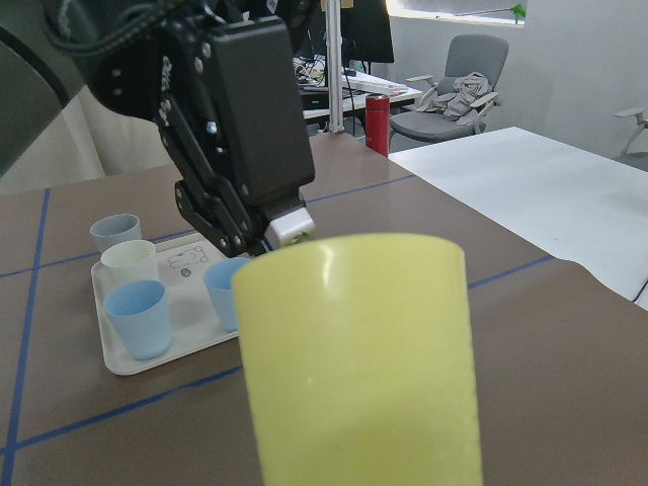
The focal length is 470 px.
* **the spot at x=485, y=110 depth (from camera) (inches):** 105
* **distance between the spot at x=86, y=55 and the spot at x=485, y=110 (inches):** 109
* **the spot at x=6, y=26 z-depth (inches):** 9
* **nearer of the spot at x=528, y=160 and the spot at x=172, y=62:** spot at x=172, y=62
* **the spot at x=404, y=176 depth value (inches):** 43
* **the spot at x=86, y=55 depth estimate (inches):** 8
